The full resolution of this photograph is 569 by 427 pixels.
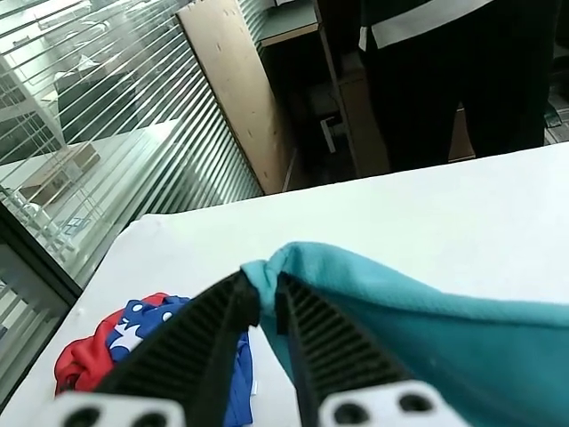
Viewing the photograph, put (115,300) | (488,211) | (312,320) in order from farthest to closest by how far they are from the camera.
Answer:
1. (115,300)
2. (488,211)
3. (312,320)

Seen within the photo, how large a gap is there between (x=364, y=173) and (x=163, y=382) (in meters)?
1.733

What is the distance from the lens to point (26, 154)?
77.2cm

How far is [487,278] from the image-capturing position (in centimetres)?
42.0

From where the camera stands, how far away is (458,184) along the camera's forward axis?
1.782ft

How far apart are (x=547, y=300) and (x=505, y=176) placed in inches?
7.88

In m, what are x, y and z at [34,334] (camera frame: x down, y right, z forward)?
(0.205, -0.421, 0.679)

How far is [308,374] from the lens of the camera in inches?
3.42

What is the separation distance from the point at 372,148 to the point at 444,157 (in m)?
0.571

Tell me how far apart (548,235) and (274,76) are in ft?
5.528

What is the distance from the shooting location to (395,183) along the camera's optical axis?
58.5 centimetres

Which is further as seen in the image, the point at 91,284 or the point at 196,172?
the point at 196,172

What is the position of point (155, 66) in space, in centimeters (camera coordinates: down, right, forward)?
(-43.1, -38.0, 118.8)

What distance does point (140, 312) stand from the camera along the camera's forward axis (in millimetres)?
433

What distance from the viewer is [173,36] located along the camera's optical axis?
1300 mm

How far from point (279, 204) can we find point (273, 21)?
148.0 cm

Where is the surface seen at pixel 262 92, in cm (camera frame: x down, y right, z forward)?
(-52.0, -9.2, 174.7)

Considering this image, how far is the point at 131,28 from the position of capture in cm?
111.2

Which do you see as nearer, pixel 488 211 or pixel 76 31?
pixel 488 211

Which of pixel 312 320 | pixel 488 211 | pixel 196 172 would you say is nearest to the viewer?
pixel 312 320

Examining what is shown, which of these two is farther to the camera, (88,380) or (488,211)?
(488,211)

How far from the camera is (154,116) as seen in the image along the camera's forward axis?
115.1 centimetres

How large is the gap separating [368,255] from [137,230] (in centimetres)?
41.9
